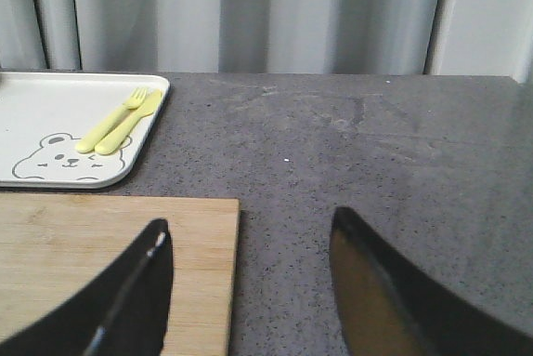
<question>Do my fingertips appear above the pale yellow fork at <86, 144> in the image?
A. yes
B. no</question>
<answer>B</answer>
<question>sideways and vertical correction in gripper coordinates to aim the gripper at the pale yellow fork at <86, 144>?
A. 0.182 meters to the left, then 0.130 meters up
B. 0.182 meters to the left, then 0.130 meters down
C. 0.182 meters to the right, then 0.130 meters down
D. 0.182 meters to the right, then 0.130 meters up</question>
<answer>B</answer>
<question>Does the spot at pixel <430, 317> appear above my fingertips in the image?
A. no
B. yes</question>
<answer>A</answer>
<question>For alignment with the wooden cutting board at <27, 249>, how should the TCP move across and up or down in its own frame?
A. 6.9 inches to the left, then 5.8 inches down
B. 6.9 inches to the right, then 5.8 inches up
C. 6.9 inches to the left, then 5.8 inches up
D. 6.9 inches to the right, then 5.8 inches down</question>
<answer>A</answer>
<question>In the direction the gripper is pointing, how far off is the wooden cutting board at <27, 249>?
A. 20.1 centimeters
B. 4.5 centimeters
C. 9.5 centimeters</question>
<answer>A</answer>
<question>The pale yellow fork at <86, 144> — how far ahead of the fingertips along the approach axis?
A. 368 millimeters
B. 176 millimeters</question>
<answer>A</answer>
